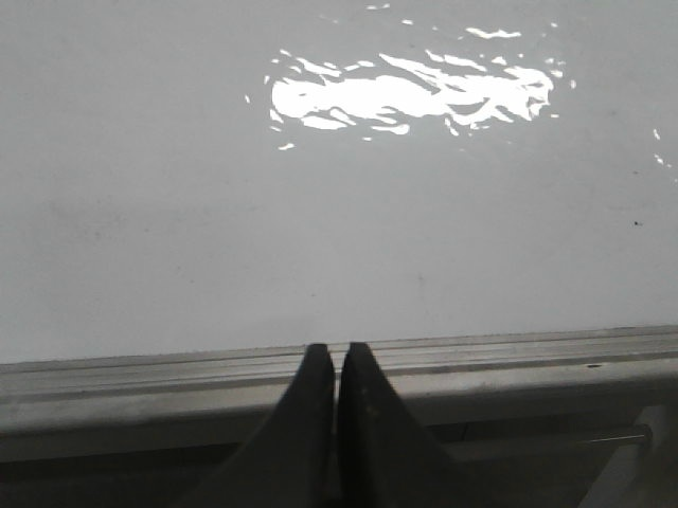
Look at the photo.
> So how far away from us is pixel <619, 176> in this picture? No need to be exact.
about 0.20 meters
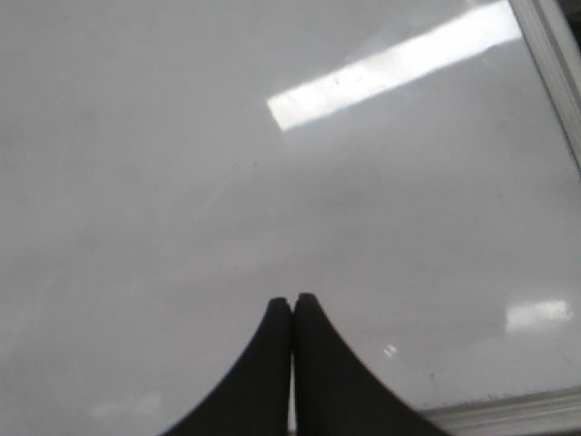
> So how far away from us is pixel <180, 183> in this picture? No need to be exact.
about 0.28 meters
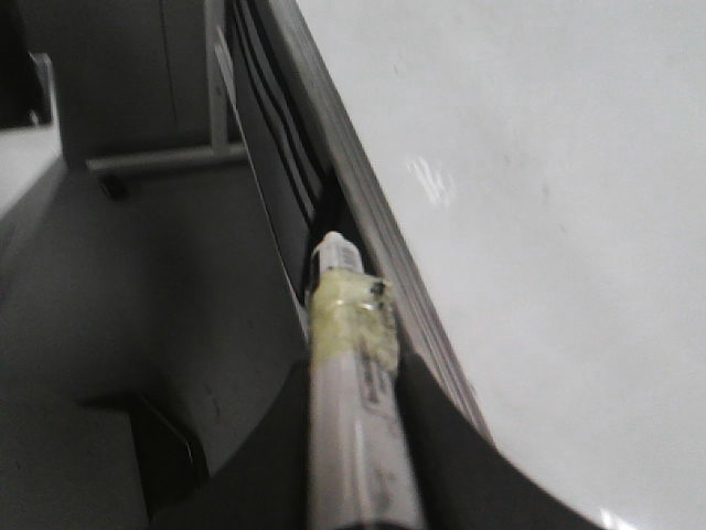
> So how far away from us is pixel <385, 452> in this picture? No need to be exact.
about 0.08 meters
